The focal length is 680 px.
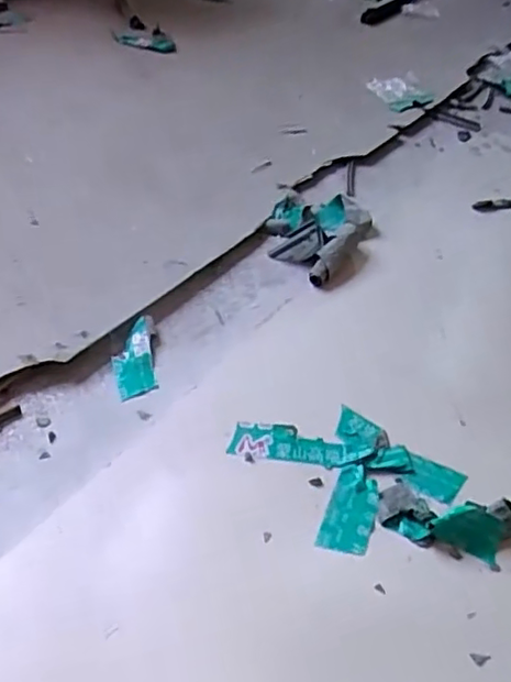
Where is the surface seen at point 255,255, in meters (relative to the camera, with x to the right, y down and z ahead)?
(0.000, -0.111, 0.884)

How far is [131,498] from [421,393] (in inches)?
12.57

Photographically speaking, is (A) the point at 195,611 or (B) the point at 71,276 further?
(B) the point at 71,276

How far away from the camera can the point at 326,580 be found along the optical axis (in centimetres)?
54.1

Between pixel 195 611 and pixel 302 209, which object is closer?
pixel 195 611

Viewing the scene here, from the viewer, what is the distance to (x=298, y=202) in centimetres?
97.2

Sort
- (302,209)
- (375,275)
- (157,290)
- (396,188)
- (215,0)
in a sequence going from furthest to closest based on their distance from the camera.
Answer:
(215,0)
(396,188)
(302,209)
(375,275)
(157,290)

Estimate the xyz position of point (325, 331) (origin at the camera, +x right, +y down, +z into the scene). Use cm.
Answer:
(8.0, -1.1, 77.3)

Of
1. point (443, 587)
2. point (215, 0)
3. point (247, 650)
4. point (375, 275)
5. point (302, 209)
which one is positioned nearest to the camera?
point (247, 650)

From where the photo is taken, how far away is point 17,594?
506mm

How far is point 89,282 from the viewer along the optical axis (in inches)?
30.44

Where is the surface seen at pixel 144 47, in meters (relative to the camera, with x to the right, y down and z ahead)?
(-0.227, -0.599, 1.395)

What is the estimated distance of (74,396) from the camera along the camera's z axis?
66.9 cm

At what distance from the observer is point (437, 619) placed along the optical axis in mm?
525

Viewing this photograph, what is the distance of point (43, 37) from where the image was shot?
136.3 cm

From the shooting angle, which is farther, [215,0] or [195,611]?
[215,0]

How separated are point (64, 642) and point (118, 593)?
5.1 cm

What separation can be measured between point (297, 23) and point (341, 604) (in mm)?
1472

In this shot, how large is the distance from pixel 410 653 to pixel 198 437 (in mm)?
260

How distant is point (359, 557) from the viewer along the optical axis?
56.0 centimetres

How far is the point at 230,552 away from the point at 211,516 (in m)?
0.038

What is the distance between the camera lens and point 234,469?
0.616 metres

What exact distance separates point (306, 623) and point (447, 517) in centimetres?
15.5
